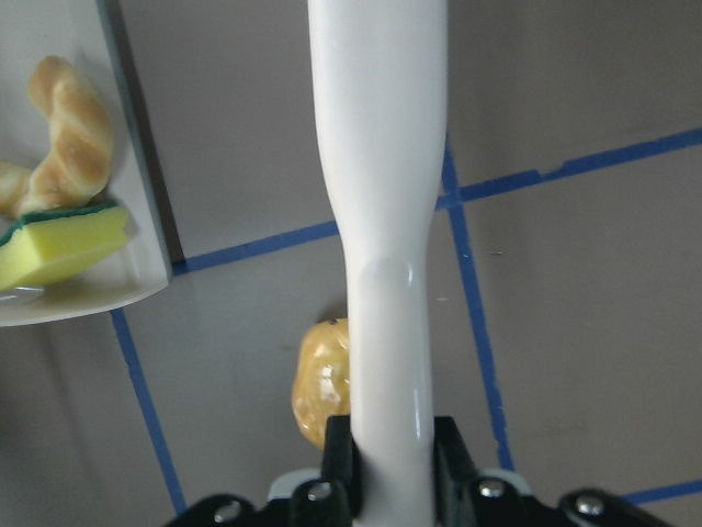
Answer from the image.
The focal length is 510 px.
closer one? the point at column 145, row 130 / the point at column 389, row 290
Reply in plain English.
The point at column 389, row 290 is nearer.
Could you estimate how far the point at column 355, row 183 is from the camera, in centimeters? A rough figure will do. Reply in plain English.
It's about 15 centimeters away.
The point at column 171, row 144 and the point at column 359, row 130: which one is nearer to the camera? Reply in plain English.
The nearer one is the point at column 359, row 130.
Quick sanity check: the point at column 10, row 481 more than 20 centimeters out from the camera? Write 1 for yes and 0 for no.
1
